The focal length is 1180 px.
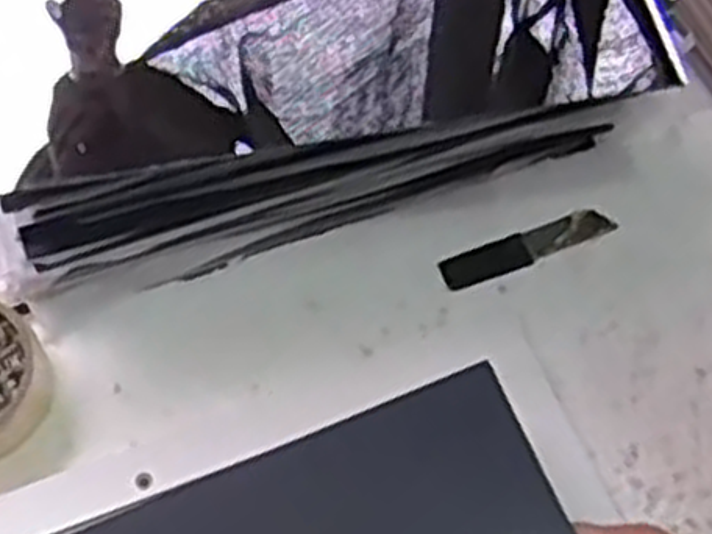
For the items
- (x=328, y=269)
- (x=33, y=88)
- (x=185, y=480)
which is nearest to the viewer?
(x=185, y=480)

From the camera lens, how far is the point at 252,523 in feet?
2.131

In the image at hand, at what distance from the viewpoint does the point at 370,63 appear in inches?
71.55

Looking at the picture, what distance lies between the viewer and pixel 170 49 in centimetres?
164.8

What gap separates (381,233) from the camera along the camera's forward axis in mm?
670

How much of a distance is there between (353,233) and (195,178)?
0.099m

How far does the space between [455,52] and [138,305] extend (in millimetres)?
1438

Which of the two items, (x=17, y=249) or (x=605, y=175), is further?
(x=605, y=175)

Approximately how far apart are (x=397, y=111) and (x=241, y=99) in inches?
16.92

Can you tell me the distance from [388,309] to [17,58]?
1.131m

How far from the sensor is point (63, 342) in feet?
2.107

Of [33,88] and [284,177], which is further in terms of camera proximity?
[33,88]

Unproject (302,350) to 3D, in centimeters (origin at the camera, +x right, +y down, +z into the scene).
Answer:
(-3.0, 4.6, 64.5)

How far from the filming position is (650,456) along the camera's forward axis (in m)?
0.629

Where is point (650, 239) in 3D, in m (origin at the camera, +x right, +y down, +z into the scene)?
(0.171, -0.016, 0.688)

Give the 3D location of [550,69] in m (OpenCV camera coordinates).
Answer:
(0.321, -0.326, 1.947)

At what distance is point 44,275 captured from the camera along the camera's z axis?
62.5cm

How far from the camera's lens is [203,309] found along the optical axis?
0.653 meters

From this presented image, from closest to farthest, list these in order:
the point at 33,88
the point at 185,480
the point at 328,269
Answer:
the point at 185,480
the point at 328,269
the point at 33,88

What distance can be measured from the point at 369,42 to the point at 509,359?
3.853 feet

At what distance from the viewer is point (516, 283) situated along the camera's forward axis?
2.194ft

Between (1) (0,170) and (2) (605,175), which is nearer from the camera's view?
(2) (605,175)

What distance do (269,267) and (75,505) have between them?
0.545 feet
